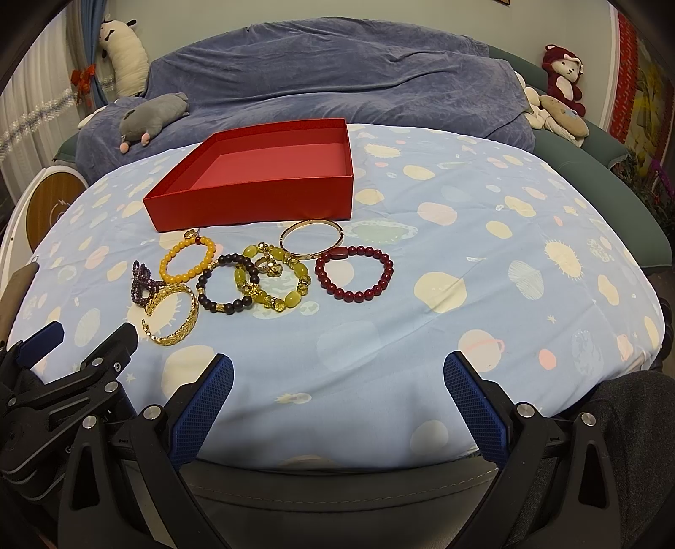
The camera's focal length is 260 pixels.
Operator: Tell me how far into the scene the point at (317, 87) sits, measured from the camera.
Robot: 40.4 inches.
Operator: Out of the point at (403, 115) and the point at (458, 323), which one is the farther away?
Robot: The point at (403, 115).
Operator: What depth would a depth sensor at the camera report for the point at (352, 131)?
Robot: 18.3 inches.
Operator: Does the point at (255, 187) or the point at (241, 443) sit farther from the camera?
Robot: The point at (255, 187).
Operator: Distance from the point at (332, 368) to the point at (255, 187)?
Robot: 7.1 inches.
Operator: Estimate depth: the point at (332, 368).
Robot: 6.4 inches.
